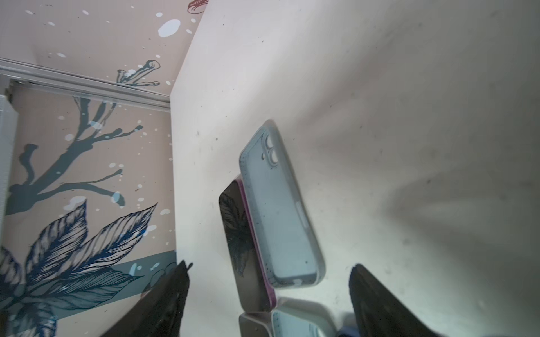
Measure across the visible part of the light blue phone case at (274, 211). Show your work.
Physical span ≈ 15.8 cm
Edges: (250, 141), (300, 285)
Span in pixels = sqrt((300 - 250)^2 + (285 - 141)^2) = 152 px
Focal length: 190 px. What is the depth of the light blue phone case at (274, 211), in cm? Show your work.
Depth = focal length * physical span / span in pixels = 190 * 15.8 / 152 = 19.8 cm
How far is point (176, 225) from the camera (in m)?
0.53
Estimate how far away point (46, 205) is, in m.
0.45
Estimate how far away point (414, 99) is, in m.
0.11
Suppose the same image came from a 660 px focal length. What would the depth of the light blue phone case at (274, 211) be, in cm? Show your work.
Depth = focal length * physical span / span in pixels = 660 * 15.8 / 152 = 68.6 cm
